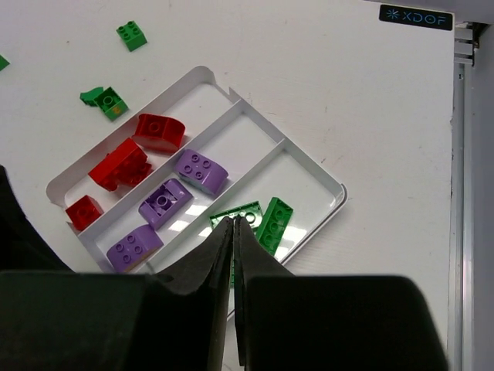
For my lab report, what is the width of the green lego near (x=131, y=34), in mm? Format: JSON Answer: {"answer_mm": 29}
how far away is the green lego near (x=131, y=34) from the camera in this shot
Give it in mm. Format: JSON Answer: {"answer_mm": 456}
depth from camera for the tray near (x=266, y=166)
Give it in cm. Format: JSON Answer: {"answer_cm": 39.7}
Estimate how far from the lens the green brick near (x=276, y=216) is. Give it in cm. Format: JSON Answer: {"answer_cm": 35.8}
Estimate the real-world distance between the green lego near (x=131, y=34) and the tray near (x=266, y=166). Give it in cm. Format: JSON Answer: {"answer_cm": 29.4}
